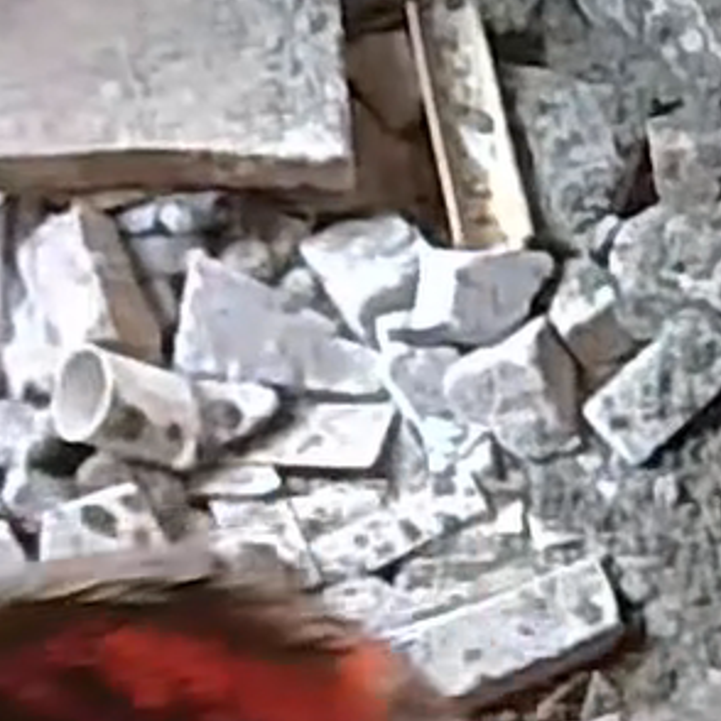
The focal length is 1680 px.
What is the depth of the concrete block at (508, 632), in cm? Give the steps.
Opposite edges: (422, 672), (619, 594)
Real size ≈ 19.2 cm
Size in pixels = √((619 − 422)² + (672 − 594)²) = 212 px
Depth = focal length × real size / size in pixels = 1680 × 19.2 / 212 = 152.2 cm
